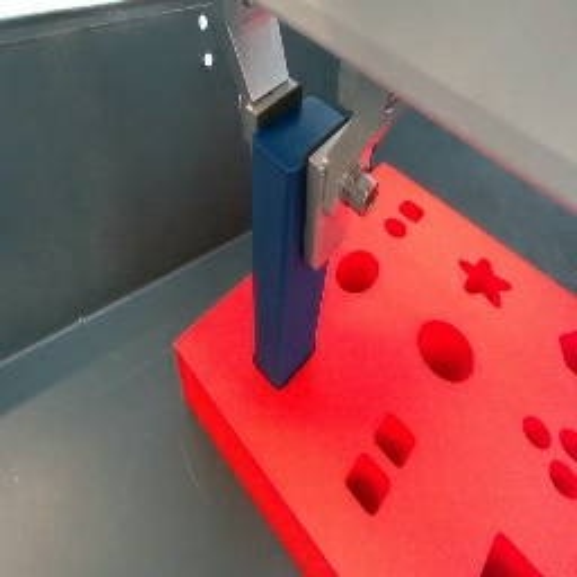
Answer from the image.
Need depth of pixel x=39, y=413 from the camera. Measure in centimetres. 22.7 centimetres from the camera.
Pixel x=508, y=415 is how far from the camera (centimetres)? It's about 19.9 centimetres away.
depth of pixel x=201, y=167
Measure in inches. Estimated at 11.1 inches.
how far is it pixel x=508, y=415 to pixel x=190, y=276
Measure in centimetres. The distance is about 23.7 centimetres.
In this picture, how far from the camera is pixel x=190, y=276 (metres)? 0.298 metres.
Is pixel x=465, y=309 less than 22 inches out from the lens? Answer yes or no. yes
